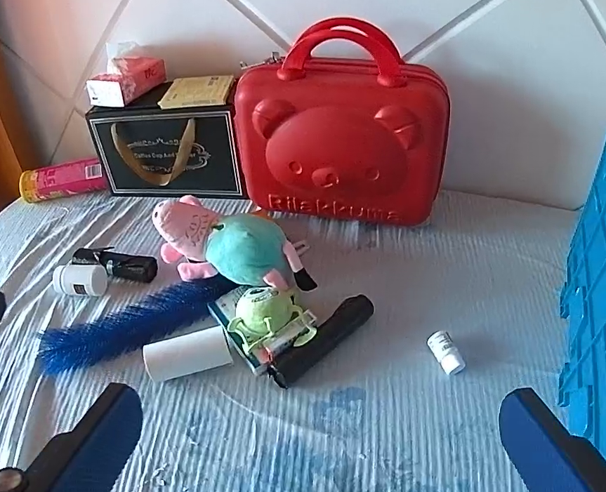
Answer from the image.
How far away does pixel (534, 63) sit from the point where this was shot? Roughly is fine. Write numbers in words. Fifty-six centimetres
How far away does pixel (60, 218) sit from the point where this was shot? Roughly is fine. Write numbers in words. Seventy-four centimetres
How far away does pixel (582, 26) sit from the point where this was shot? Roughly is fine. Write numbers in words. Fifty centimetres
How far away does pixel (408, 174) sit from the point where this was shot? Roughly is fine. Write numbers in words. Fifty-eight centimetres
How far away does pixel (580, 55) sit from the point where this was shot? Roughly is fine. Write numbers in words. Fifty-three centimetres
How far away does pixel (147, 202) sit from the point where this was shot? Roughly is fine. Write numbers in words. Seventy-six centimetres
